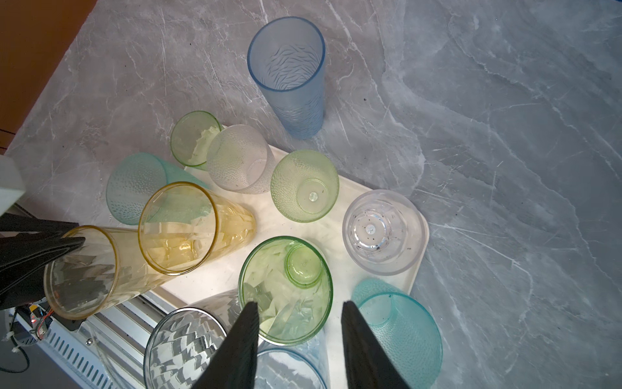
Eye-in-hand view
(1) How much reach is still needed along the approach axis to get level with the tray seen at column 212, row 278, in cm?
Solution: 18.3 centimeters
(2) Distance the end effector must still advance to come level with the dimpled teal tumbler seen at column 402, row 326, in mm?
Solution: 59 millimeters
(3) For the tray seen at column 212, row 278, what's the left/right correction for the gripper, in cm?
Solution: left 13.8 centimeters
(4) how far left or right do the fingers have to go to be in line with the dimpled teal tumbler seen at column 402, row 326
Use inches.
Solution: right 3.5 inches
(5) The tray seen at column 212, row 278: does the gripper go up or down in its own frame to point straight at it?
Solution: down
